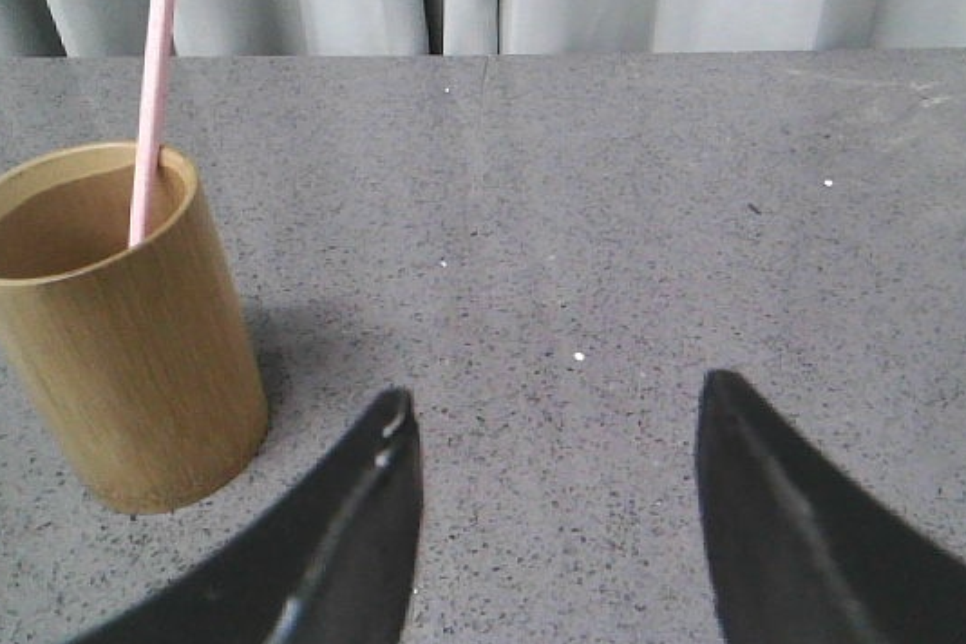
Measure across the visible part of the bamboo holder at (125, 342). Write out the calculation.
Physical size ≈ 14.6 cm
Opposite edges: (57, 152), (175, 507)
Apparent size = √((175 − 57)² + (507 − 152)²) = 374 px
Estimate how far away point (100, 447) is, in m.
0.33
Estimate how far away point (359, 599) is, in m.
0.08
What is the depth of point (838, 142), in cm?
57.0
